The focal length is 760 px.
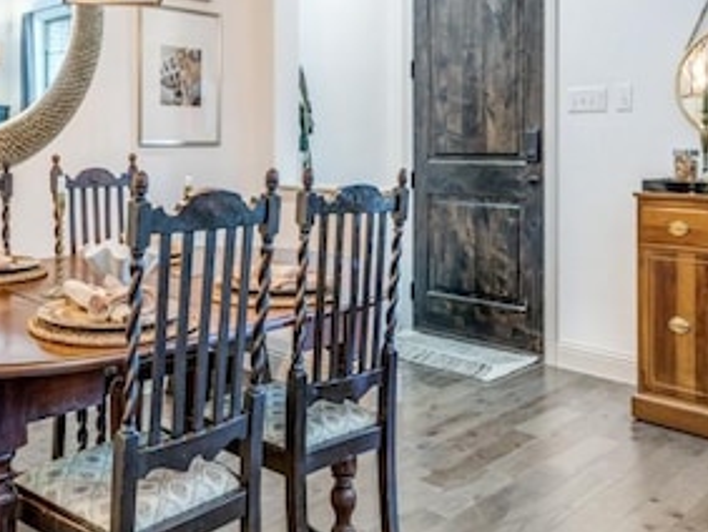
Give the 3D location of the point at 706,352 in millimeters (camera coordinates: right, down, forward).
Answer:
(1331, 297, 3272)

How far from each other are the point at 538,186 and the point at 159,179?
1.98m

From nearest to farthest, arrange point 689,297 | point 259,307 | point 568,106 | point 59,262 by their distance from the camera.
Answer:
1. point 259,307
2. point 59,262
3. point 689,297
4. point 568,106

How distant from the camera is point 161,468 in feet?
4.66

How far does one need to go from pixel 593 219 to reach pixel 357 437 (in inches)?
97.3

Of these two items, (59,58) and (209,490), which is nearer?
(209,490)

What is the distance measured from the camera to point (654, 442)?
323 cm

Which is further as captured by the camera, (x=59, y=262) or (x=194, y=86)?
(x=194, y=86)

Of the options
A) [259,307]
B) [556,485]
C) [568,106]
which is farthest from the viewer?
[568,106]

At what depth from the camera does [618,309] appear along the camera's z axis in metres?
3.97

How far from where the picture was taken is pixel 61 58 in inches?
115

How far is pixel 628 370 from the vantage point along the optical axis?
398 centimetres

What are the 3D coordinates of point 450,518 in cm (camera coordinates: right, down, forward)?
(27, 73, 252)

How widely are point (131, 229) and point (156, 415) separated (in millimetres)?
352

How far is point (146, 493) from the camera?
4.76 ft

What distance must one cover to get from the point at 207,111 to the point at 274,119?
0.34 m

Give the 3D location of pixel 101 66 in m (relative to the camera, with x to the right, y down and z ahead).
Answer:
(-1.11, -0.87, 3.11)

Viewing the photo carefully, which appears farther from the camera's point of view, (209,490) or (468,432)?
(468,432)

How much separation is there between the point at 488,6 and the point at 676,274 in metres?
1.77

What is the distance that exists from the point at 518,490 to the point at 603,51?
2199 mm

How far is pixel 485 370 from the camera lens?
4026 mm

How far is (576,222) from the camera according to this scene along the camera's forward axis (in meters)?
4.04

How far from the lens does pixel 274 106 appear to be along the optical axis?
3705 millimetres
